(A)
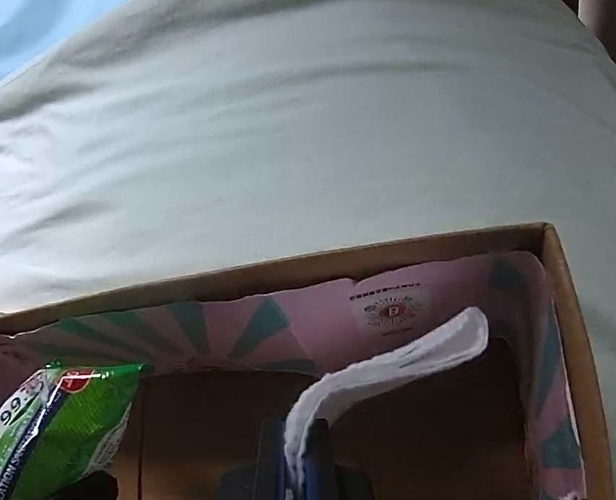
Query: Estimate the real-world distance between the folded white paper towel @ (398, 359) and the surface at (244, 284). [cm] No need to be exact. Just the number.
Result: 6
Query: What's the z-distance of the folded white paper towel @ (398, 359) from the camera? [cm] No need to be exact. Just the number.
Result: 12
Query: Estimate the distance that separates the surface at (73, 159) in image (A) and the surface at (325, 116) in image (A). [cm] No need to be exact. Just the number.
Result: 27
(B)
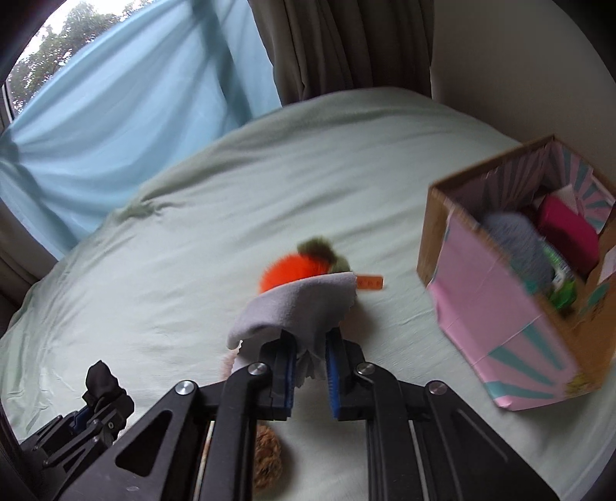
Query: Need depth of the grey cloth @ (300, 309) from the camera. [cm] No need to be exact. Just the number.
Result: 11
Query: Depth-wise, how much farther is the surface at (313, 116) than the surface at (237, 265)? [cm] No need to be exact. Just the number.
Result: 17
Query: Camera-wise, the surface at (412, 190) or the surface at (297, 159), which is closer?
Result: surface at (412, 190)
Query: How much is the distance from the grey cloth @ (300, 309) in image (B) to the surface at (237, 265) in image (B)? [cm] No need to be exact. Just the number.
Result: 18
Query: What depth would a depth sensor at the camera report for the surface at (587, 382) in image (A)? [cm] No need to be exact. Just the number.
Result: 10
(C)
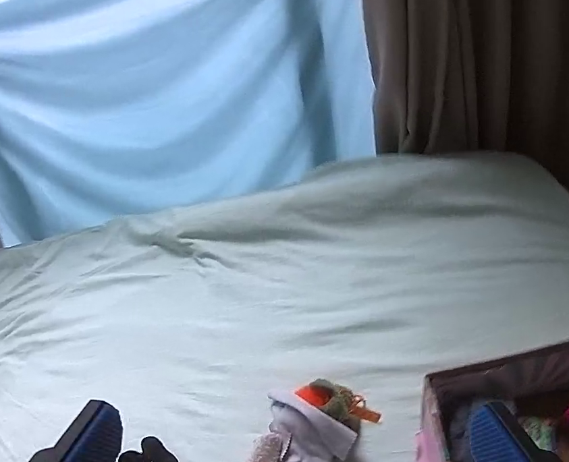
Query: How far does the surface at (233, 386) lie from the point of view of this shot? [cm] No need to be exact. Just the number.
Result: 52
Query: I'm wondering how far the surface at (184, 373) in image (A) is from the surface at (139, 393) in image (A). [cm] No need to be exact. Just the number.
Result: 4
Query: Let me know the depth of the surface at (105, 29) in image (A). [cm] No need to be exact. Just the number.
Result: 47
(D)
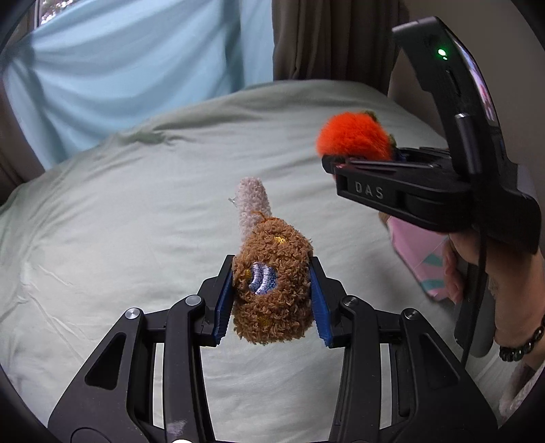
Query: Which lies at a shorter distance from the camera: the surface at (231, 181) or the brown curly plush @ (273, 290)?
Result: brown curly plush @ (273, 290)
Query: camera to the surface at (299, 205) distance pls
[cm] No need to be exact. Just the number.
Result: 31
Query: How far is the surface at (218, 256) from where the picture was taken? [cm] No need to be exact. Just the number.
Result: 26
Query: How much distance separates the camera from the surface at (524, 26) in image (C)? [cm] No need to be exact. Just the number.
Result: 72
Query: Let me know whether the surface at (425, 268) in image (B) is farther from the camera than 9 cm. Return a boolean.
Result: true
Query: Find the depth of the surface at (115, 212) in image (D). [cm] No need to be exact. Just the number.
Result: 31
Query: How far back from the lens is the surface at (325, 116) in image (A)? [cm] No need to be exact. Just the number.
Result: 32
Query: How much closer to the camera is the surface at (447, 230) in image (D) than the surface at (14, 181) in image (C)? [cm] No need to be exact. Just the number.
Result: 99
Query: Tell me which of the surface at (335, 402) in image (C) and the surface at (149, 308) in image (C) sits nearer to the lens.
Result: surface at (335, 402) in image (C)
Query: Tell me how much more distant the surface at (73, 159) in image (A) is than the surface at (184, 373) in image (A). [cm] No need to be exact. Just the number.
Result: 18
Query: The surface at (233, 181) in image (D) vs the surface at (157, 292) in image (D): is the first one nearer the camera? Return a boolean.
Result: false
